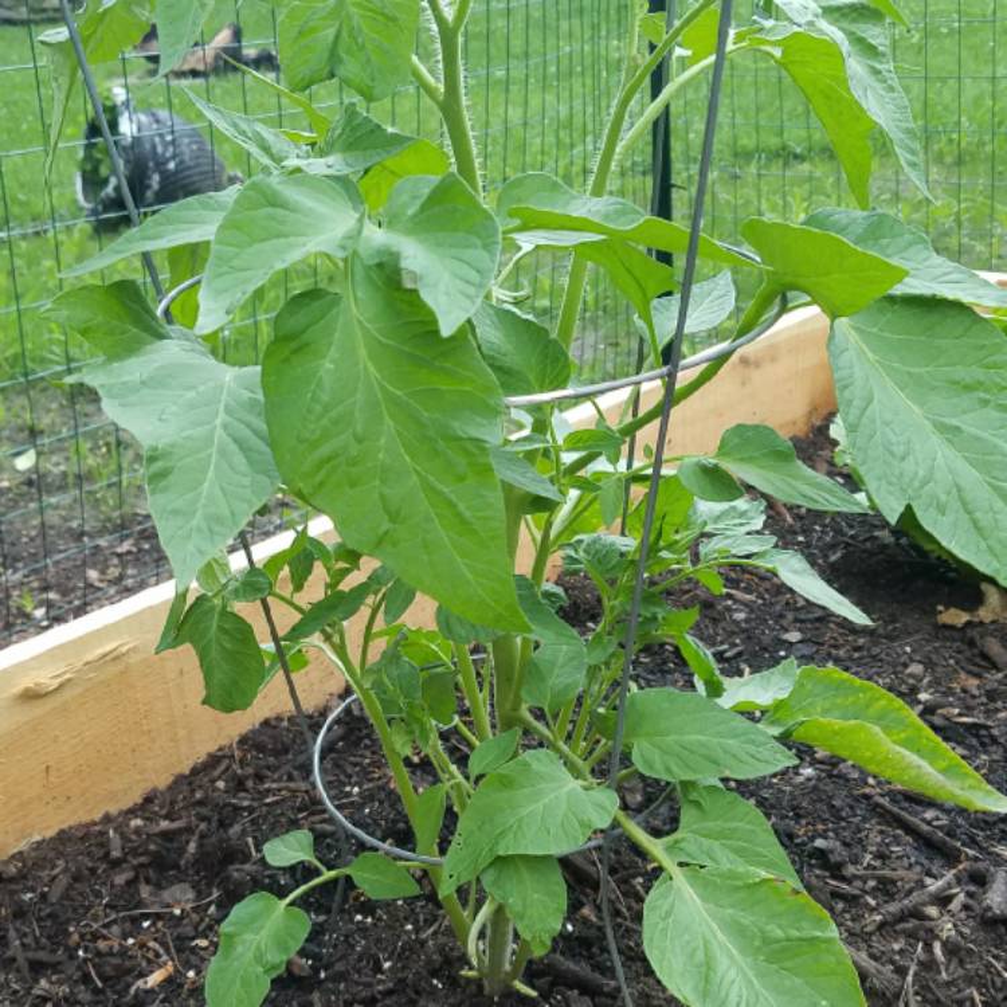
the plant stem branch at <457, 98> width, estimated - 0.012 m
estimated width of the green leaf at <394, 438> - 0.081 m
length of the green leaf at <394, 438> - 0.142 m
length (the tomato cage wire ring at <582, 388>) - 0.257 m
